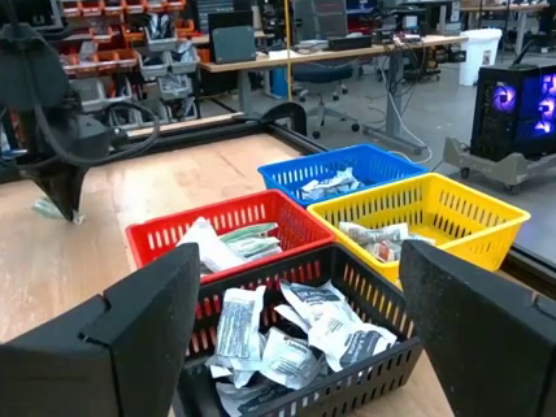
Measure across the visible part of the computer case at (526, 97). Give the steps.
True size: about 49.5 cm
Endpoints: (526, 65), (526, 156)
Size in the image = 156 - 65 = 91 px
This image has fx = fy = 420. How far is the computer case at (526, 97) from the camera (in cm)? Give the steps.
Depth = focal length * true size / size in the image = 420 * 49.5 / 91 = 228.5 cm
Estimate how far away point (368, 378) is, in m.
0.24
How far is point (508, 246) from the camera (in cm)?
33.8
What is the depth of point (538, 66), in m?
2.13
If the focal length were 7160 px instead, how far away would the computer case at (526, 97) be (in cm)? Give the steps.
Depth = focal length * true size / size in the image = 7160 * 49.5 / 91 = 3894.7 cm
